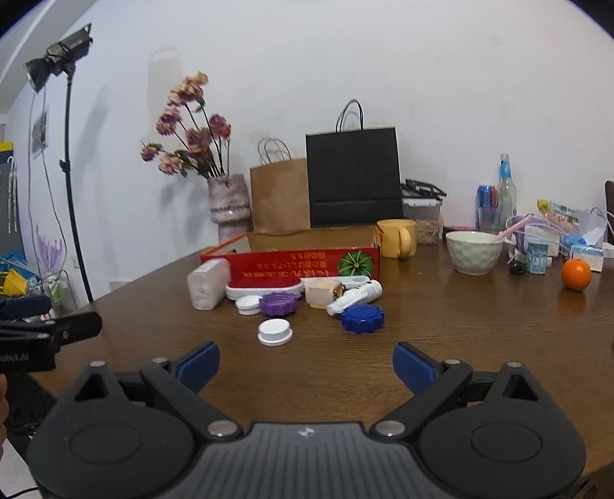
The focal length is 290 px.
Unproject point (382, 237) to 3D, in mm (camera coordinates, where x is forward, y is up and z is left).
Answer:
(639, 91, -171)

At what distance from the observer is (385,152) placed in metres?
0.685

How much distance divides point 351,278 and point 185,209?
84.8 centimetres

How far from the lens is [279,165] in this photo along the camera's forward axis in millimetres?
832

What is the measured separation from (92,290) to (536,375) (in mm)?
1962

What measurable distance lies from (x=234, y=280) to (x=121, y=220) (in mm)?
1049

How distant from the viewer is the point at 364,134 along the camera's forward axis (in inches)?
27.19

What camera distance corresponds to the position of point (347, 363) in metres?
0.281

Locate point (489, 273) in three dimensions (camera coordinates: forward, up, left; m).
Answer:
(0.479, 0.006, -0.354)

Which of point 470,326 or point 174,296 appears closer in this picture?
point 470,326

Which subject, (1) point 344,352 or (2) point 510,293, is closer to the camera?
(1) point 344,352

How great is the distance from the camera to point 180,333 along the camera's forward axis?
0.372 meters

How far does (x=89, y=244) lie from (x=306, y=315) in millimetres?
1558

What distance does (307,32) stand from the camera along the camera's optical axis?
2.298 ft

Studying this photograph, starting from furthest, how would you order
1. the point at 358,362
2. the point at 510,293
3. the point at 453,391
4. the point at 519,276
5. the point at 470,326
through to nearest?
the point at 519,276, the point at 510,293, the point at 470,326, the point at 358,362, the point at 453,391

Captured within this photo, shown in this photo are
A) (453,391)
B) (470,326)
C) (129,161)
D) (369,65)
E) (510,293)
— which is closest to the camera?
(453,391)

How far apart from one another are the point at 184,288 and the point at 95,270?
4.103 ft

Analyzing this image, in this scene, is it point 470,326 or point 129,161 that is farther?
point 129,161

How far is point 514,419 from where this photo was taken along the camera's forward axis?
49mm

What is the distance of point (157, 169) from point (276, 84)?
59.8cm

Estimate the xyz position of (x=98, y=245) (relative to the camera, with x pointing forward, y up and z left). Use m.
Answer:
(1.260, 0.174, 1.156)

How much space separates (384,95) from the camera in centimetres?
72.5

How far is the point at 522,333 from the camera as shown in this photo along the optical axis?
273 mm
